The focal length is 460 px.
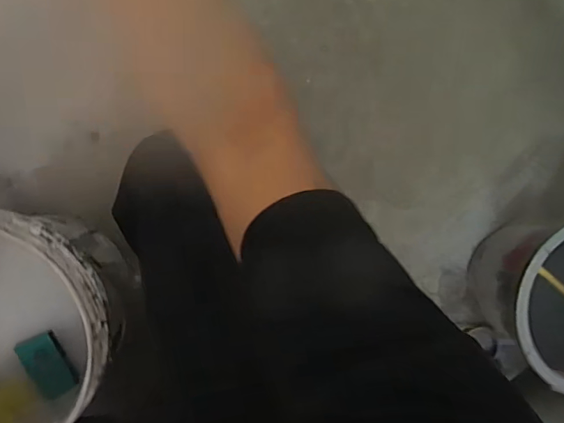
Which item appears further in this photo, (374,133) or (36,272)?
(374,133)

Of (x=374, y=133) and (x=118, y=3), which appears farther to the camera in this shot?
(x=374, y=133)

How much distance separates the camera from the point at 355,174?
2.993 ft

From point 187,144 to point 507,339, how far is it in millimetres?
817

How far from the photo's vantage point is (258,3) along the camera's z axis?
0.839m

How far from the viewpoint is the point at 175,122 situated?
322mm

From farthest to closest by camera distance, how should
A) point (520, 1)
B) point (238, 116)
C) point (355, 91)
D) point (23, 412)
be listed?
point (520, 1) > point (355, 91) > point (23, 412) > point (238, 116)

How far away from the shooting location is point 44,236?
0.534 m

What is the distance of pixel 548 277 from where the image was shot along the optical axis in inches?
28.63

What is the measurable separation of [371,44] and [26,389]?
80.4cm

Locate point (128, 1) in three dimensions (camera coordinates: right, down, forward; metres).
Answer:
(-0.230, -0.318, 0.706)

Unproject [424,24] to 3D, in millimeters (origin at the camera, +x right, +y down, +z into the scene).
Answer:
(282, -370, 900)

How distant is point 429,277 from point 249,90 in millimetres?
765

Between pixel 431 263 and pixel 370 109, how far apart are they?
0.345m

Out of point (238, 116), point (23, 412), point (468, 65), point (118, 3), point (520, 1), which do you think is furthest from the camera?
point (468, 65)

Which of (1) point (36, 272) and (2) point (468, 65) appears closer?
(1) point (36, 272)

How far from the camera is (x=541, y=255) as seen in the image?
69.6 centimetres

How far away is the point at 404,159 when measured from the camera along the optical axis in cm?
86.6

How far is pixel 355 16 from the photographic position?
2.801 ft

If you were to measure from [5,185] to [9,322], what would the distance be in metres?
0.281

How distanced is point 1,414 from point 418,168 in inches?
29.63

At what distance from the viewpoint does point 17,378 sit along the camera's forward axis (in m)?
0.642

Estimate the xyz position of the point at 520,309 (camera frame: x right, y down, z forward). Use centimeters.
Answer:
(37.0, 15.2, 69.3)
